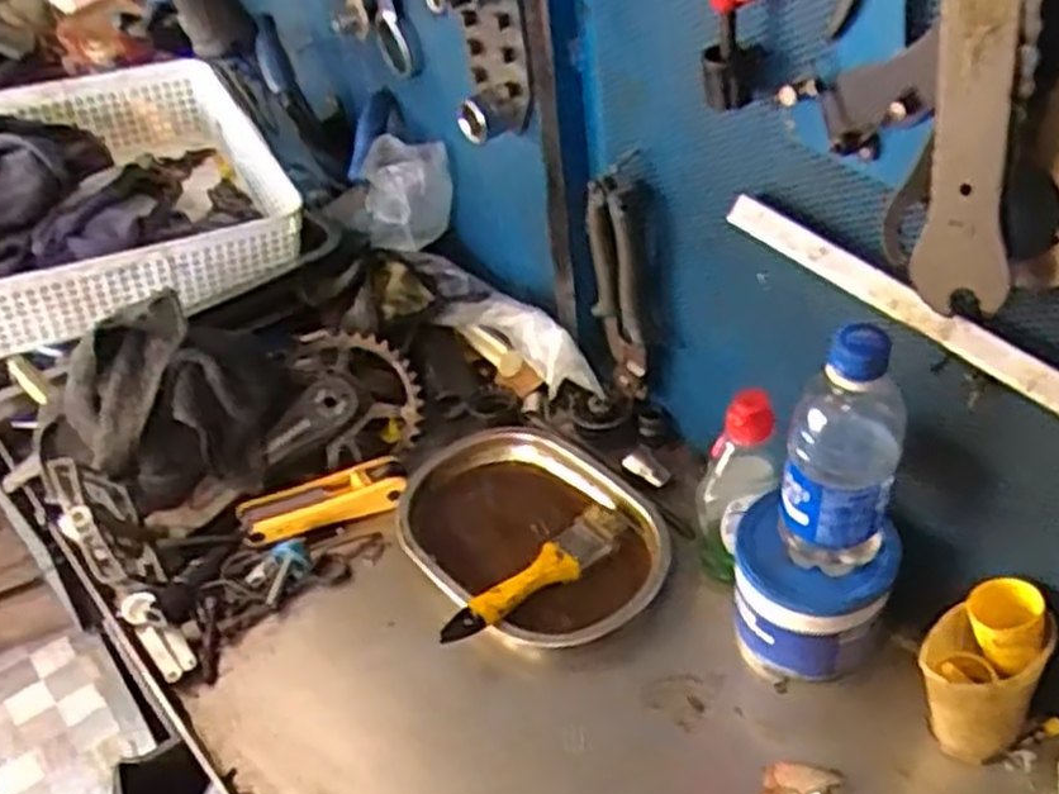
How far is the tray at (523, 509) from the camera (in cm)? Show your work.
Edge pixels: (426, 459), (637, 616)
Actual span ≈ 20.1 cm
Apparent span = √((637 - 426)² + (616 - 459)²) = 263 px
Focal length ≈ 1000 px
Distance = focal length · actual span / apparent span = 1000 · 20.1 / 263 = 76.4 cm
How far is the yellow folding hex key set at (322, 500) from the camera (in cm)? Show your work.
Edge pixels: (243, 530), (404, 476)
Actual span ≈ 13.5 cm
Apparent span = √((404 - 243)² + (530 - 476)²) = 170 px
Distance = focal length · actual span / apparent span = 1000 · 13.5 / 170 = 79.4 cm
